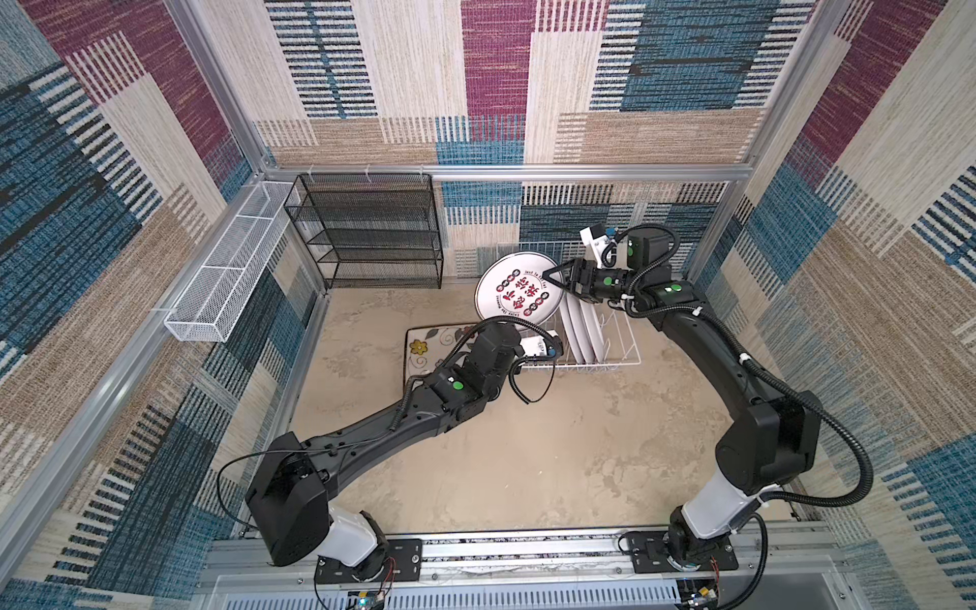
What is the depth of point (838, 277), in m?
0.73
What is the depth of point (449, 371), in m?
0.59
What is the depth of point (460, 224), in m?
1.12
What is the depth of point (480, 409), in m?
0.59
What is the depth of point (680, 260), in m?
1.23
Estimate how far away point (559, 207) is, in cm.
107.7
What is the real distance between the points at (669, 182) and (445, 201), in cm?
59.9
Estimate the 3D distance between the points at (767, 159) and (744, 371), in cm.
69.9
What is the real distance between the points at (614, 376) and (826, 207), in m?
0.56
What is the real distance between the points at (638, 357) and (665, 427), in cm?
18.2
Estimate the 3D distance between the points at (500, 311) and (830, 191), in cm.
68.0
